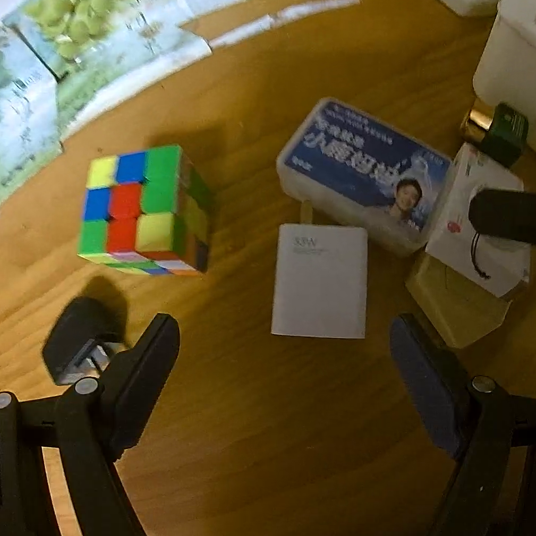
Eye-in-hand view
Question: Does the white charger block near (x=320, y=275) fit in 3.8 in of space side to side? Write 1 for yes and 0 for no.
Answer: 1

Question: distance from the colour cube near (x=146, y=223) to the white charger block near (x=320, y=275), in inches? Leave out the unit.
Answer: 3.4

